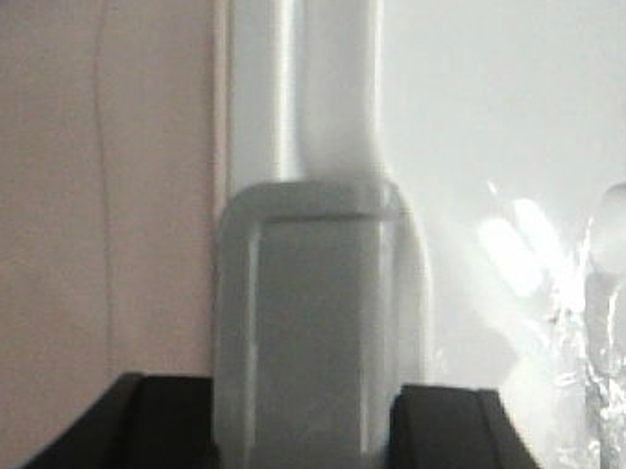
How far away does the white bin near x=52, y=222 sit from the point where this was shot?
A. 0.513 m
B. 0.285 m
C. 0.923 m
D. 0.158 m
D.
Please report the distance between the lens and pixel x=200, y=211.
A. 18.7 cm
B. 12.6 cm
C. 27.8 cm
B.
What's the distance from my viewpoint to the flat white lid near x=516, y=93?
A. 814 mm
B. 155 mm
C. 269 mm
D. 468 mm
B.
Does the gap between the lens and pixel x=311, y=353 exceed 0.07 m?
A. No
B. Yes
B.
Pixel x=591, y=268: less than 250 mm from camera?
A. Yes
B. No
A.
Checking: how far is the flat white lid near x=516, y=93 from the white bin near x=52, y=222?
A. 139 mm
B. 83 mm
B.
